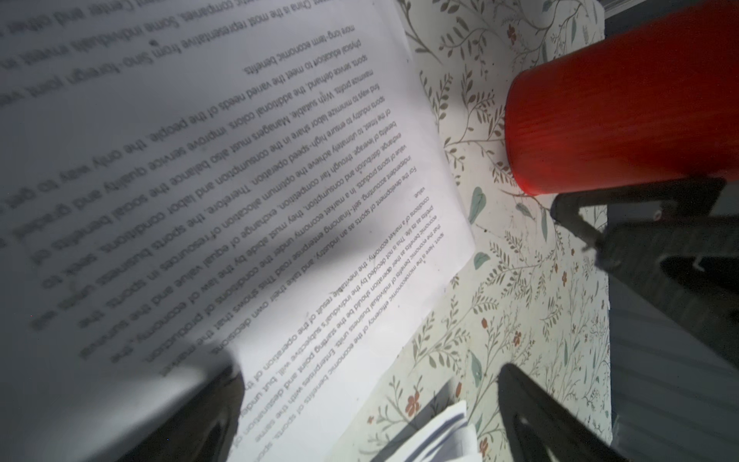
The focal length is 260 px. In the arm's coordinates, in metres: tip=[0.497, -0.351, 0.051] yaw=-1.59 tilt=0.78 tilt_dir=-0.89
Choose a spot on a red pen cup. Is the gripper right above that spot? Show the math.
Red pen cup: at (622, 114)
Spot straight below the gripper: (326, 350)
Gap right in the image ≈ 0.163 m
Gap up in the image ≈ 0.117 m
Image right, in the arm's axes = (cos(yaw), sin(yaw)) = (cos(-1.59), sin(-1.59)) = (-0.019, -1.000)
Image up, in the arm's axes = (-sin(yaw), cos(yaw)) = (1.000, -0.019)
Move = gap right * image right + gap up * image up = 0.163 * (-0.019, -1.000) + 0.117 * (1.000, -0.019) = (0.114, -0.165) m
New position = tip + move = (0.497, -0.351) + (0.114, -0.165) = (0.611, -0.516) m
Length of the move = sqrt(0.114^2 + (-0.165)^2) = 0.201 m
Lined up (within 0.02 m)? 0.201 >= 0.02, so no
